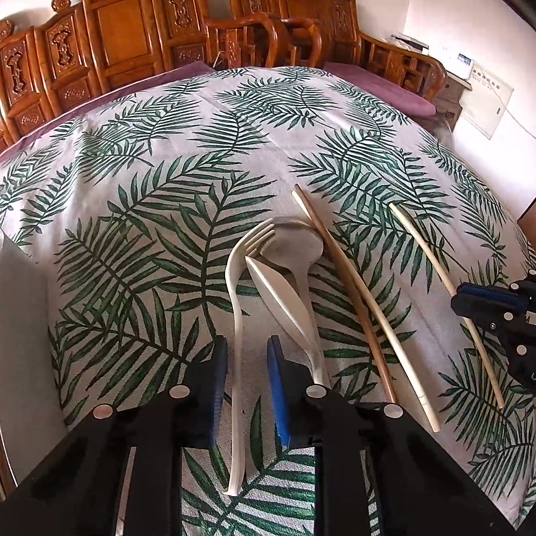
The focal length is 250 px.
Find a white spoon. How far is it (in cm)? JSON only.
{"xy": [281, 300], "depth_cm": 12.6}
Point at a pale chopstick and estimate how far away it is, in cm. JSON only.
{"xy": [336, 252], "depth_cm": 15.6}
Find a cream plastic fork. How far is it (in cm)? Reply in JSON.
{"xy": [260, 233], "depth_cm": 14.7}
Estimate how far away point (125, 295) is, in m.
0.14
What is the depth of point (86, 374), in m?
0.12
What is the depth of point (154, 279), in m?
0.15
